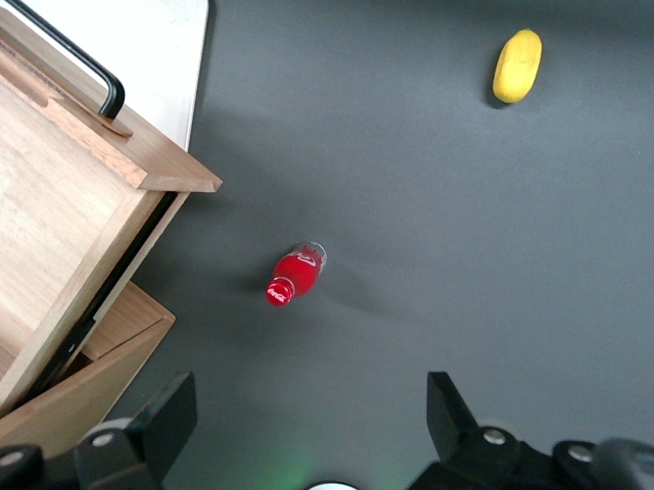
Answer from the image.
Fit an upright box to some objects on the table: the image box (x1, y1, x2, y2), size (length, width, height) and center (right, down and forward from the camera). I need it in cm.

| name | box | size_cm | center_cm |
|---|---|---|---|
| red coca-cola bottle | [267, 241, 326, 307] | [4.9, 4.3, 19.2] | [-3.3, 2.8, 51.0] |

